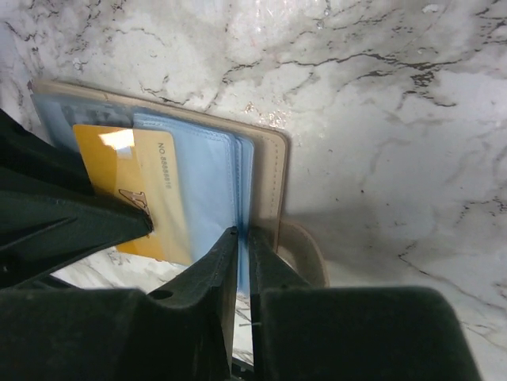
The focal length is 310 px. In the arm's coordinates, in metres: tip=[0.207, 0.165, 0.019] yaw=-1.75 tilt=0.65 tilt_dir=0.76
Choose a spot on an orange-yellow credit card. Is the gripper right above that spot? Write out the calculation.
Orange-yellow credit card: at (130, 179)
Going straight down, the gripper lands at: (245, 231)
Offset right in the image ~ -0.063 m
Offset up in the image ~ 0.018 m
Image right, in the arm's axes = (cos(yaw), sin(yaw)) = (cos(-1.75), sin(-1.75)) = (-0.178, -0.984)
Image up, in the arm's axes = (-sin(yaw), cos(yaw)) = (0.984, -0.178)
Move = offset right * image right + offset up * image up = -0.063 * (-0.178, -0.984) + 0.018 * (0.984, -0.178) = (0.029, 0.059) m
Target = tip + move = (0.207, 0.165) + (0.029, 0.059) = (0.236, 0.224) m
Length of the move = sqrt(0.029**2 + 0.059**2) = 0.066 m
Lined up (within 0.02 m)? 0.066 >= 0.02, so no
